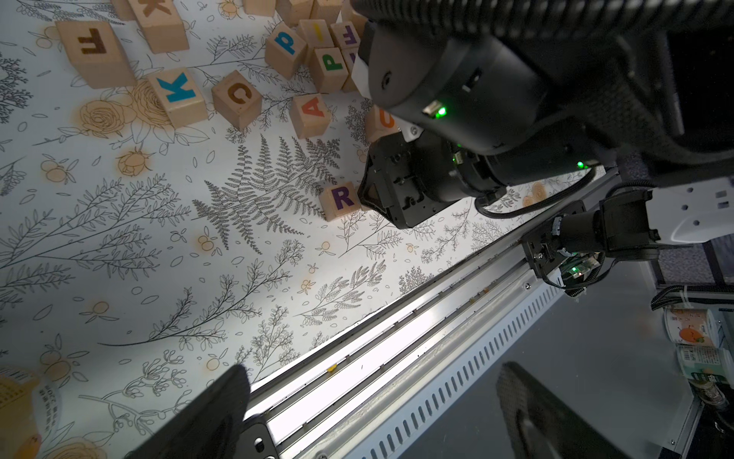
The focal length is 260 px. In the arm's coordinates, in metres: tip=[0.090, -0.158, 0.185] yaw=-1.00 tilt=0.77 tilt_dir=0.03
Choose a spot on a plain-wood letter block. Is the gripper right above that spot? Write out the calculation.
Plain-wood letter block: at (95, 53)
Spot straight below the gripper: (289, 313)
Gap right in the image ~ -0.151 m
Gap up in the image ~ 0.184 m
Image right, in the arm's axes = (cos(yaw), sin(yaw)) = (cos(-1.00), sin(-1.00)) = (0.540, -0.841)
Image up, in the arm's axes = (-sin(yaw), cos(yaw)) = (0.841, 0.540)
Move = gap right * image right + gap up * image up = -0.151 * (0.540, -0.841) + 0.184 * (0.841, 0.540) = (0.073, 0.226) m
Target = tip + move = (0.090, -0.158) + (0.073, 0.226) = (0.163, 0.068) m
Length of the move = sqrt(0.073**2 + 0.226**2) = 0.237 m
Lined up (within 0.02 m)? 0.237 >= 0.02, so no
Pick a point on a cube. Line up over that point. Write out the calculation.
Cube: at (309, 113)
Spot straight below the gripper: (289, 313)
Gap right in the image ~ 0.005 m
Gap up in the image ~ 0.181 m
Image right, in the arm's axes = (cos(yaw), sin(yaw)) = (cos(-1.00), sin(-1.00)) = (0.540, -0.841)
Image up, in the arm's axes = (-sin(yaw), cos(yaw)) = (0.841, 0.540)
Move = gap right * image right + gap up * image up = 0.005 * (0.540, -0.841) + 0.181 * (0.841, 0.540) = (0.155, 0.094) m
Target = tip + move = (0.090, -0.158) + (0.155, 0.094) = (0.245, -0.064) m
Length of the move = sqrt(0.155**2 + 0.094**2) = 0.181 m
Already lined up (within 0.02 m)? 0.181 >= 0.02, so no
